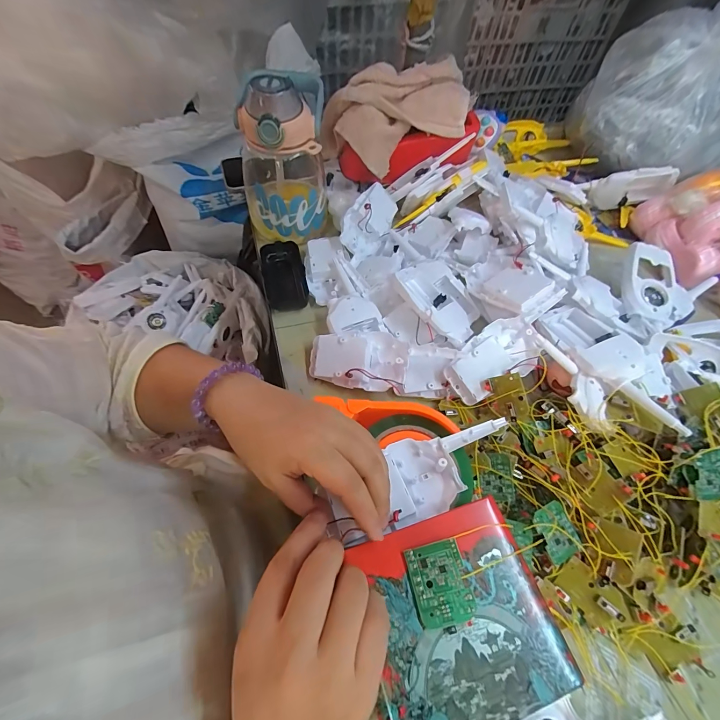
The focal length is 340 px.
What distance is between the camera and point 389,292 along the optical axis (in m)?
0.430

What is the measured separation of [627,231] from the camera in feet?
1.770

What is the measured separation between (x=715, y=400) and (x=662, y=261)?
19.4 centimetres

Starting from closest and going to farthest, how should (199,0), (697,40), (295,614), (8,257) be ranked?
(295,614) < (697,40) < (199,0) < (8,257)

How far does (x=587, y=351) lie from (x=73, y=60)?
85.3 cm

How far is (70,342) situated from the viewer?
28.0cm

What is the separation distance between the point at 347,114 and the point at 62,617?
22.44 inches

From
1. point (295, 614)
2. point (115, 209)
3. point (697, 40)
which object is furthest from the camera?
point (115, 209)

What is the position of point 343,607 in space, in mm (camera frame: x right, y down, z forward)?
(-9, 125, 171)

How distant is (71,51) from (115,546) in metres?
0.744

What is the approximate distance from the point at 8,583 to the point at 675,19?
946mm

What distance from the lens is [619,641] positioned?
276 millimetres

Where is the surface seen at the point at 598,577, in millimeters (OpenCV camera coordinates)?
(195, 178, 278)

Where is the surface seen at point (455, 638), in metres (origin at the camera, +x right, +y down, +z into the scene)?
(0.057, 0.164, 0.200)

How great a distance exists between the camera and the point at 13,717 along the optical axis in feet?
0.485

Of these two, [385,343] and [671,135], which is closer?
[385,343]

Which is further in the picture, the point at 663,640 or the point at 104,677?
the point at 663,640

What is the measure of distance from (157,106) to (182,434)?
571 mm

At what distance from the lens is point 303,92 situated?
44.1 cm

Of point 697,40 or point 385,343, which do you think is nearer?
point 385,343

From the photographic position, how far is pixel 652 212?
0.512 metres

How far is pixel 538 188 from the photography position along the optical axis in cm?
49.8

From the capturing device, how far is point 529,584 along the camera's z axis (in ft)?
0.714
